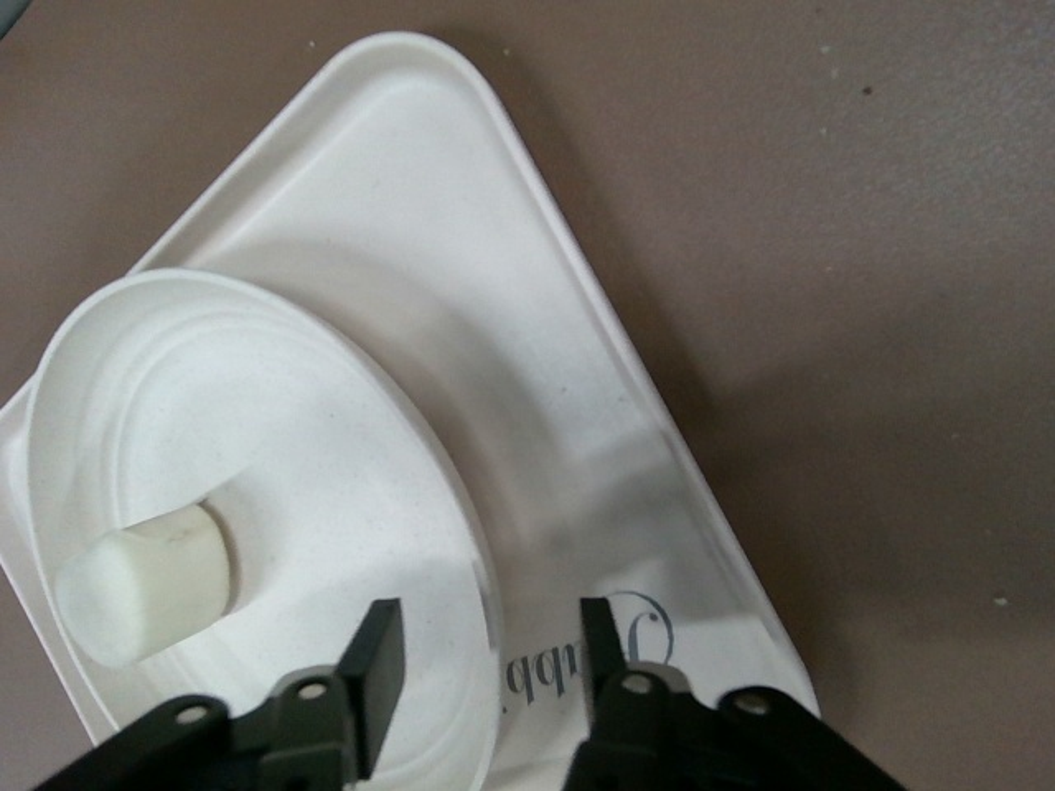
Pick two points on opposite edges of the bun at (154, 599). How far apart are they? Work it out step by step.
Actual span ≈ 4.1 cm
Opposite edges: (119, 530), (176, 643)
Span in the image = sqrt((176 - 119)^2 + (643 - 530)^2) = 127 px
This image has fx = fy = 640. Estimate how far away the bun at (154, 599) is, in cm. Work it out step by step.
Distance = focal length * actual span / span in the image = 640 * 4.1 / 127 = 20.7 cm
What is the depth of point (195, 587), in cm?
20.6
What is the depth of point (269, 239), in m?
0.194
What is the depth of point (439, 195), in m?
0.169
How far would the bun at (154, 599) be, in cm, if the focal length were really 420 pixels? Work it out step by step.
Distance = focal length * actual span / span in the image = 420 * 4.1 / 127 = 13.6 cm
